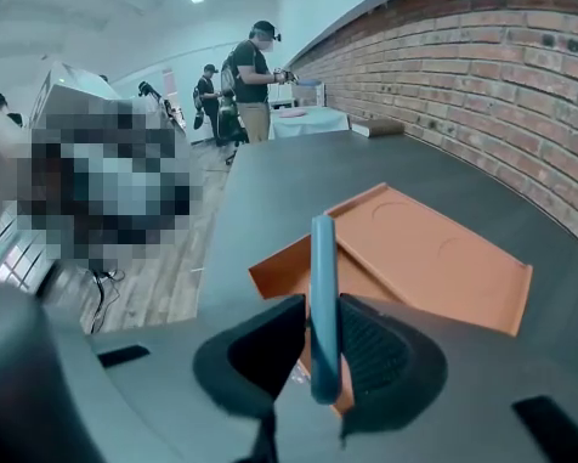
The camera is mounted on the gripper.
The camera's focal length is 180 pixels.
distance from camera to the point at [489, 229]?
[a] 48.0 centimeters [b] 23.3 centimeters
b
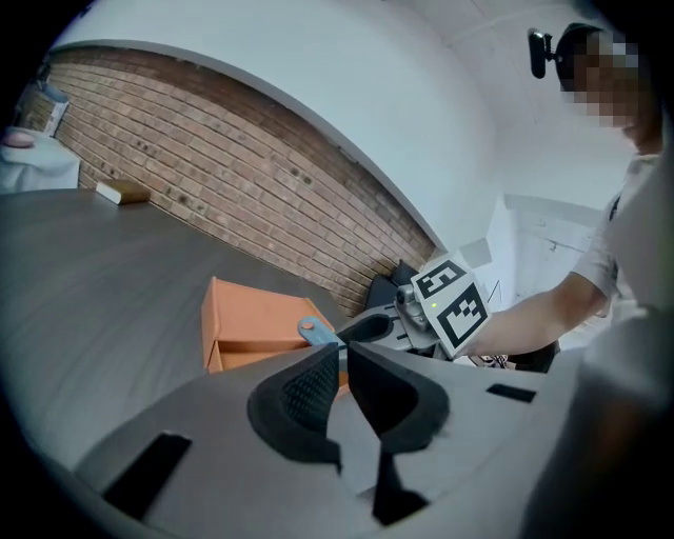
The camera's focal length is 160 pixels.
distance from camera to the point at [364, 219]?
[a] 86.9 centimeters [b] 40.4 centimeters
a
